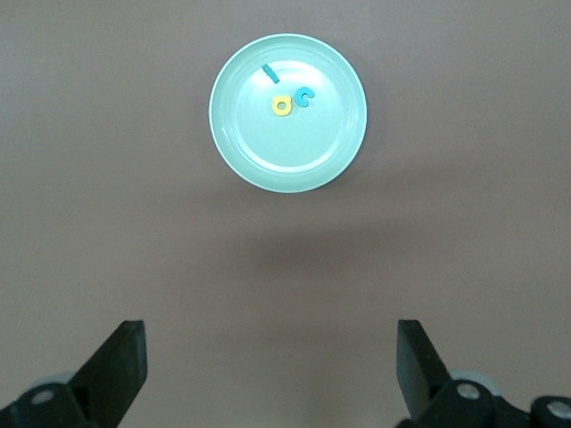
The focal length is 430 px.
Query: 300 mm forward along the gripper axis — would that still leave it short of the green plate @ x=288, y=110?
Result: yes
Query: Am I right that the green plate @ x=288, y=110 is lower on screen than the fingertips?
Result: no
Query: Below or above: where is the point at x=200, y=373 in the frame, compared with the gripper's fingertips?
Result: below
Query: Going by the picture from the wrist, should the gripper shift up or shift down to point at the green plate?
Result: up
